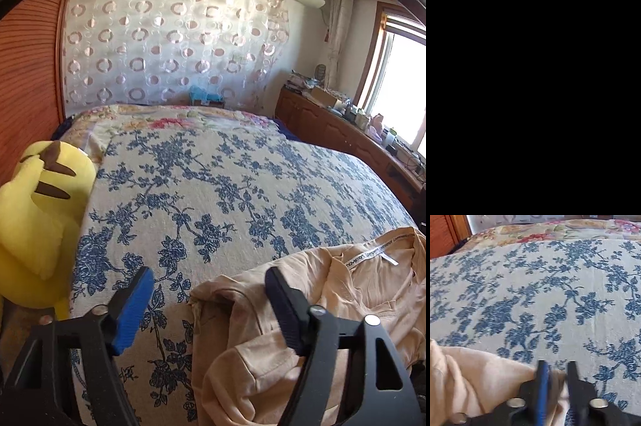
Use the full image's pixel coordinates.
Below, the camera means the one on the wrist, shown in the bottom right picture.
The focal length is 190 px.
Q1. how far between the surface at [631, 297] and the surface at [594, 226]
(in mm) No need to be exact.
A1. 1124

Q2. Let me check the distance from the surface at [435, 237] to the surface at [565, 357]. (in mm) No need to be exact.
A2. 1281

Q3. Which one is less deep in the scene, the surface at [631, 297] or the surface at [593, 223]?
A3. surface at [631, 297]

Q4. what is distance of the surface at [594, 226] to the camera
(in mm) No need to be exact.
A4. 1150

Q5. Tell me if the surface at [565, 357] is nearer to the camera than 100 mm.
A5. no

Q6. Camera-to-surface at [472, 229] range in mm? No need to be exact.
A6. 2160

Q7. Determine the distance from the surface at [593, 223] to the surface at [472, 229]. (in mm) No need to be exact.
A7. 1640

